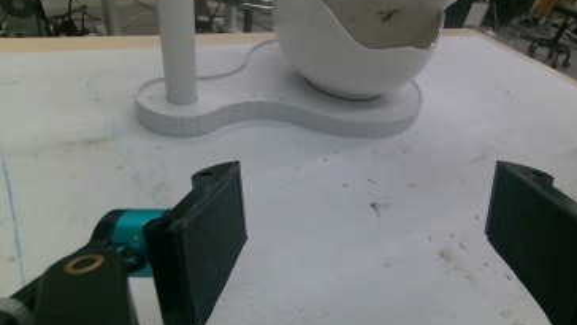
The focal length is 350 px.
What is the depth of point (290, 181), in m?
0.222
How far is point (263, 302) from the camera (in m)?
0.157
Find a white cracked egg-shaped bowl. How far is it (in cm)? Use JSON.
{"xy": [341, 53], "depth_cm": 24.2}
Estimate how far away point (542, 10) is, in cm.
354.2
